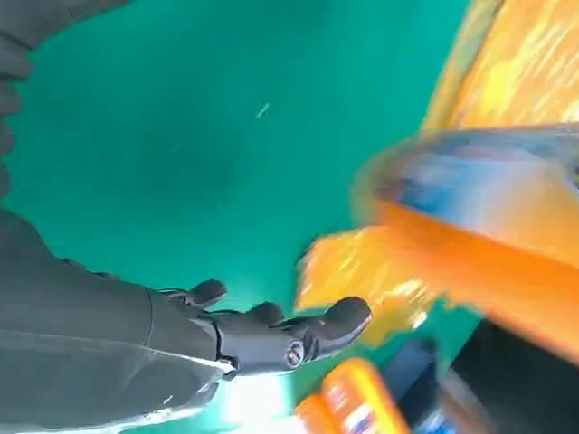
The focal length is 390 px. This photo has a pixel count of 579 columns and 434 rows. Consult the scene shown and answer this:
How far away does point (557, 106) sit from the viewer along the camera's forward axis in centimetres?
50.5

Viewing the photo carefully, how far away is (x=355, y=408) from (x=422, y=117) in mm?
477

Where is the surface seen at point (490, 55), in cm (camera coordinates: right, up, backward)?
(21.2, 17.0, -41.9)

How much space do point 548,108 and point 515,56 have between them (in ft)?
0.37

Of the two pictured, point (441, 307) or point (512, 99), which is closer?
point (512, 99)

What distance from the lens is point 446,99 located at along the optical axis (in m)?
0.43

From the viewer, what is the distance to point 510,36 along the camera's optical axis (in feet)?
1.36

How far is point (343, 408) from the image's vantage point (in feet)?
2.19

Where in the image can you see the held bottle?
[524,236]

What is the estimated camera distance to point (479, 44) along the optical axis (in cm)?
40.5

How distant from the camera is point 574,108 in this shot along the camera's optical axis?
0.52 m

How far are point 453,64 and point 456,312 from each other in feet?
1.62

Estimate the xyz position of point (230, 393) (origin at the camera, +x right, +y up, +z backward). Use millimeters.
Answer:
(-98, -291, -636)

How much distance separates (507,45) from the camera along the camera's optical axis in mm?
421

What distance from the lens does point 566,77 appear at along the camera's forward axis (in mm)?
482

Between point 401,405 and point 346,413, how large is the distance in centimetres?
12.4
